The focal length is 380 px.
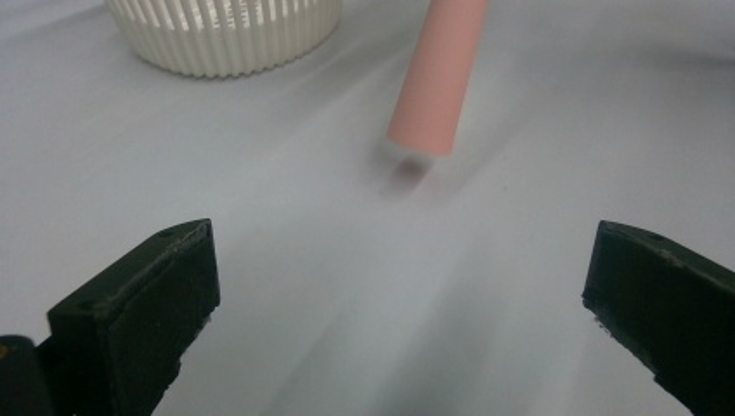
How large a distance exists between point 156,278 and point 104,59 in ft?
0.76

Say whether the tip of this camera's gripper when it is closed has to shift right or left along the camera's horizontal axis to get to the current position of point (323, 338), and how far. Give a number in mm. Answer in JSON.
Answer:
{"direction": "left", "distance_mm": 26}

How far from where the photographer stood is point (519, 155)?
20.0 cm

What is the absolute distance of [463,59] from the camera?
15.2 cm

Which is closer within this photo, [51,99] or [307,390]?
[307,390]

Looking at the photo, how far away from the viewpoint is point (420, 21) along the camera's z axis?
0.29 meters

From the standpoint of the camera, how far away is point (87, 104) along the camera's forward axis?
8.06 inches

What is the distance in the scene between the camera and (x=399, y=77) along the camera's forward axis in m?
0.24

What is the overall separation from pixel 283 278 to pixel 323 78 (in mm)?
137

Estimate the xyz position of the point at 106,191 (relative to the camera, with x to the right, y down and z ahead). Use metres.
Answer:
(-0.117, -0.007, 0.169)

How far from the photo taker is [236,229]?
160mm

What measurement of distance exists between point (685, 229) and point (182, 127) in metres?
0.25

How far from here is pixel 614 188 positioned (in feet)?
0.62

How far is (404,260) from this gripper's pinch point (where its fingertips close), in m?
0.05

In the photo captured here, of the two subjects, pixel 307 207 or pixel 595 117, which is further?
pixel 595 117

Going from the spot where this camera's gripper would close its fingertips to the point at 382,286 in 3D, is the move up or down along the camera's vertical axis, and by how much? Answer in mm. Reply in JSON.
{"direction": "down", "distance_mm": 25}

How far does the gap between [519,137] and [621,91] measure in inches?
3.85

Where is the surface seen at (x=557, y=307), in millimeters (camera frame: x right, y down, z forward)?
(75, 39, 146)

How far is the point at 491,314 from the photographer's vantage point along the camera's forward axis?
0.468ft

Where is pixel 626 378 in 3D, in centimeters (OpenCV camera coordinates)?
(9.2, 6.0, 13.1)

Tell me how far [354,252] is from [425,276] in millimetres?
31

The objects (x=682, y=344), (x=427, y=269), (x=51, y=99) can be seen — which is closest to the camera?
(x=682, y=344)

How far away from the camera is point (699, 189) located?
19.2 cm

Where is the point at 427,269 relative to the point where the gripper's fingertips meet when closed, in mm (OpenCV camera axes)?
(14, 19, 41)

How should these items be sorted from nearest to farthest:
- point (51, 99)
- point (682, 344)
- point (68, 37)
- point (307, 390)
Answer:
point (682, 344)
point (307, 390)
point (51, 99)
point (68, 37)

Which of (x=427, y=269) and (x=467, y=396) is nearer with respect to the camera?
(x=467, y=396)

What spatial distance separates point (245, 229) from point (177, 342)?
0.299 ft
